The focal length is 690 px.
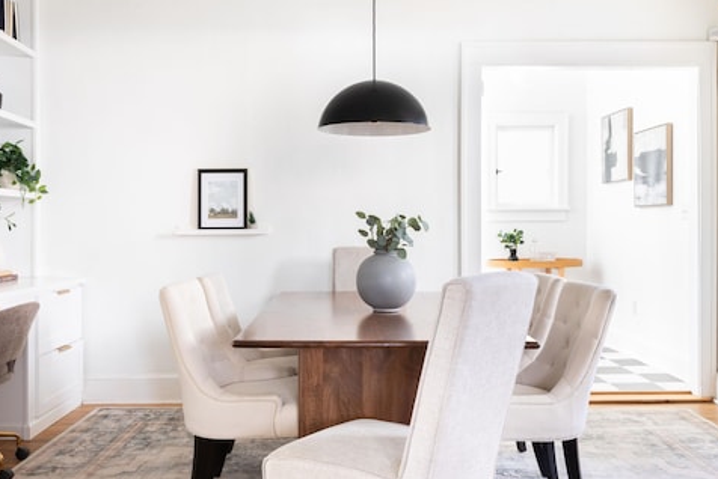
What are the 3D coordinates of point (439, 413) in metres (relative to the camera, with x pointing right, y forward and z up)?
(0.19, 1.63, -0.41)

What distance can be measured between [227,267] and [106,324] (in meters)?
0.86

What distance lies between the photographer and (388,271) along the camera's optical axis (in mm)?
2828

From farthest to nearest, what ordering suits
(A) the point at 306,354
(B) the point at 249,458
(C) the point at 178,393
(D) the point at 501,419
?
(C) the point at 178,393
(B) the point at 249,458
(A) the point at 306,354
(D) the point at 501,419

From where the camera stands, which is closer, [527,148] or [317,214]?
[317,214]

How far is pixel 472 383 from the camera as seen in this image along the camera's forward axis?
166 centimetres

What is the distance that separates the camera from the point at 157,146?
14.5ft

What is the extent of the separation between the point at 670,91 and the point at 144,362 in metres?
4.18

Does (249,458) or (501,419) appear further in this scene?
(249,458)

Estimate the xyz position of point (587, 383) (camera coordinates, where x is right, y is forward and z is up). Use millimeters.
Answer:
(799, 2435, -503)

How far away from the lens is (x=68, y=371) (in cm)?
414

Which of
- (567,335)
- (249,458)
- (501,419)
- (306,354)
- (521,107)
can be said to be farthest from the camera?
(521,107)

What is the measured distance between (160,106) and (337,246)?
4.71 ft

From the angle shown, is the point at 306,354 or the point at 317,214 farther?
the point at 317,214

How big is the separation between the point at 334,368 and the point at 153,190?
100 inches

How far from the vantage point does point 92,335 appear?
4429 millimetres

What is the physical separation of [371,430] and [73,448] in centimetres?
207

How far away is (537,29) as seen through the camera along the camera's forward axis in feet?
14.6

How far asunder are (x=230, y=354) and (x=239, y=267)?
5.25 ft

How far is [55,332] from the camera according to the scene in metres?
3.94

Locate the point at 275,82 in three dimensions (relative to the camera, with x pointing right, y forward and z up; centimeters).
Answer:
(-53, 442, 101)

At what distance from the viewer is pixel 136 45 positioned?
4406 mm

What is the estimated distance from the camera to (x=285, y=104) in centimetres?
442
